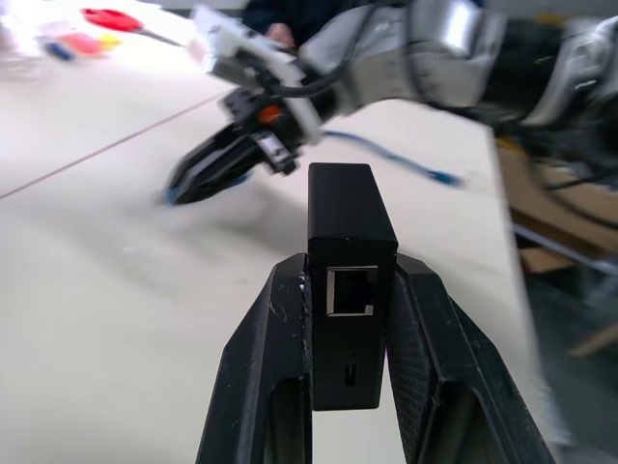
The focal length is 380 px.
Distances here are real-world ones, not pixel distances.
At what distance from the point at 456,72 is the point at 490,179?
0.222m

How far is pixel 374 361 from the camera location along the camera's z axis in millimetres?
93

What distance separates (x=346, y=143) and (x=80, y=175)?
248 mm

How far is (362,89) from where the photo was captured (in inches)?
10.27

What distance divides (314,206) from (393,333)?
37mm

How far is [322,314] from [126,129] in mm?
349

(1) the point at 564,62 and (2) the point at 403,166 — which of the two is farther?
(2) the point at 403,166

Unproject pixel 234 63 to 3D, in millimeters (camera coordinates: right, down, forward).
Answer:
(-44, -102, 227)

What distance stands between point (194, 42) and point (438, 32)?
14.6 centimetres

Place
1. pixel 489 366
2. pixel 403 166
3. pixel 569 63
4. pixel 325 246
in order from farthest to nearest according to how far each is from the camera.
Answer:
pixel 403 166
pixel 569 63
pixel 325 246
pixel 489 366

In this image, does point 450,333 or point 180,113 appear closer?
point 450,333

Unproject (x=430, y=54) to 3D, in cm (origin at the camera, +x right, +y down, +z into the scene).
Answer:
(7.5, -11.0, 23.3)

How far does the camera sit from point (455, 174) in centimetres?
41.0

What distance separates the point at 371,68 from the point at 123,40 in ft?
1.532

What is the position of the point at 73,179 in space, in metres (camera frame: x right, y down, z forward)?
(-0.178, -0.043, 0.291)

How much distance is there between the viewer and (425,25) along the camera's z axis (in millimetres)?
228

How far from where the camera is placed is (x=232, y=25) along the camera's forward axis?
22.5cm

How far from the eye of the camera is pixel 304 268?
8.6cm

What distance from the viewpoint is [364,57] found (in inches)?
9.62

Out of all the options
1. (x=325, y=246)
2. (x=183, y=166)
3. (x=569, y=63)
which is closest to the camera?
(x=325, y=246)

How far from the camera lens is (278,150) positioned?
0.259 m

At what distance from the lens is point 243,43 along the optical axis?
223 mm
